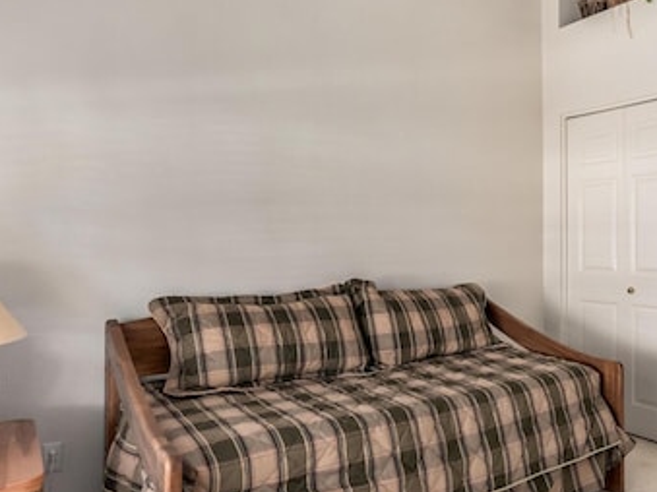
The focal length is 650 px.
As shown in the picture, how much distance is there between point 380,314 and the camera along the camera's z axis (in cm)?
289

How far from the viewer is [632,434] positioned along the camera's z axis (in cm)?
332

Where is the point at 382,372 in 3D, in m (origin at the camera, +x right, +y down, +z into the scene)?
(0.23, 0.53, 2.69)

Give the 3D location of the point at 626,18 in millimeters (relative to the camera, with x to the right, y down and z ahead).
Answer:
(1544, -1181, 3194)

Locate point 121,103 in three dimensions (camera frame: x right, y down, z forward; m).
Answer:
(-0.80, -0.56, 2.75)

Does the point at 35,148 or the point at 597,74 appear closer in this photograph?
the point at 35,148

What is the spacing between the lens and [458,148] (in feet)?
11.3

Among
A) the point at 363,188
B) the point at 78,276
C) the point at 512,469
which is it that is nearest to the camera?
the point at 512,469

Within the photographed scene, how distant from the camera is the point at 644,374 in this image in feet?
10.6

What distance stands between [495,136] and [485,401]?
5.79ft

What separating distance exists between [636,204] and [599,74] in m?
0.73

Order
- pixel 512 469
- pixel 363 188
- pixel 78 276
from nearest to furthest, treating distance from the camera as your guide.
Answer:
pixel 512 469
pixel 78 276
pixel 363 188

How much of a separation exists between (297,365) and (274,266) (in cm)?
55

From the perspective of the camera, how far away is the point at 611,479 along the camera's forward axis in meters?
2.63

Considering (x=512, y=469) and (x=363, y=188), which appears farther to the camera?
(x=363, y=188)

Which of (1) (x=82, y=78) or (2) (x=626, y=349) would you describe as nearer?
(1) (x=82, y=78)

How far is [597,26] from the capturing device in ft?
11.0

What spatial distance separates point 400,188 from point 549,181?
1.00 meters

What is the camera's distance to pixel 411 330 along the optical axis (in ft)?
9.51

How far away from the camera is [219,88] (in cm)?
291

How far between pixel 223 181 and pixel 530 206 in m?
1.76

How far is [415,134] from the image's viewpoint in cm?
333

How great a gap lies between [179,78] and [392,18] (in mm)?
1117
